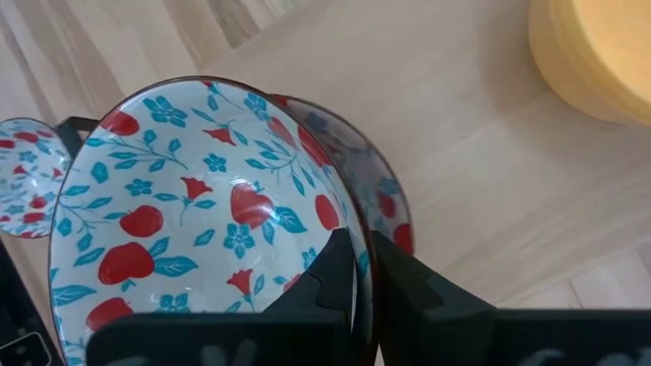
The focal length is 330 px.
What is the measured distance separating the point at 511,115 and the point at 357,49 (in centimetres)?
8.7

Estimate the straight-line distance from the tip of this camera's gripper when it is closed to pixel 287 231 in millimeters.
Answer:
44

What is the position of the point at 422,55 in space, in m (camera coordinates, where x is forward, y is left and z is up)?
(0.173, -0.051, 0.068)

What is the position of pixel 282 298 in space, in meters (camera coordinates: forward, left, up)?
(0.064, 0.009, -0.022)

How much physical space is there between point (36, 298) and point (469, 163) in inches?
19.65

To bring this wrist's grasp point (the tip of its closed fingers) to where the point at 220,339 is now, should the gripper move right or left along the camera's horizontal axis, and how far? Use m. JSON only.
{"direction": "left", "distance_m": 0.022}

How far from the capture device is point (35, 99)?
0.379 metres

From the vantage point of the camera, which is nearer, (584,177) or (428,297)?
(428,297)

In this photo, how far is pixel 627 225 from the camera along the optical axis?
0.163 meters

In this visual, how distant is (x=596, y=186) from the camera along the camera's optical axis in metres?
0.164

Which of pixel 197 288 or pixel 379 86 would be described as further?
pixel 379 86

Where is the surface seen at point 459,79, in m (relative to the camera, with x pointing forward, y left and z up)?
(0.171, -0.069, 0.055)

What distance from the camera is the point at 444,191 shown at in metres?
0.176

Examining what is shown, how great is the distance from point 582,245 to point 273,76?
0.187 meters

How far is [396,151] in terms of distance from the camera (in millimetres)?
178

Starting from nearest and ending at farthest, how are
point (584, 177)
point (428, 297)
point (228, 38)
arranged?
point (428, 297) < point (584, 177) < point (228, 38)

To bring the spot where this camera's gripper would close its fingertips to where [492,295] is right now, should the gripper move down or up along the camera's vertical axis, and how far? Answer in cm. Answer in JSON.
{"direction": "down", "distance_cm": 4.0}

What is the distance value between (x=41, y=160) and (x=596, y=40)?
1.577 feet

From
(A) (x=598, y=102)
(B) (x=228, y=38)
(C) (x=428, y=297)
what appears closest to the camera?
(C) (x=428, y=297)

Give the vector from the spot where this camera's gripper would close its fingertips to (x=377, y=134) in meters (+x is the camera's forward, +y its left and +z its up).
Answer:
(0.070, -0.017, 0.046)

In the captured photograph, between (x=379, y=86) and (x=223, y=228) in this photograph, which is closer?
(x=223, y=228)

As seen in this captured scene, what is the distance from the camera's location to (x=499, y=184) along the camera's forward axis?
0.561 ft

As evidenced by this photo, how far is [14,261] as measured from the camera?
1.292 feet

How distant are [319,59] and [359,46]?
23mm

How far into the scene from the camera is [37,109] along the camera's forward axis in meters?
0.379

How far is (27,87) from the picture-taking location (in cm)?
37.9

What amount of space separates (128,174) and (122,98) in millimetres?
276
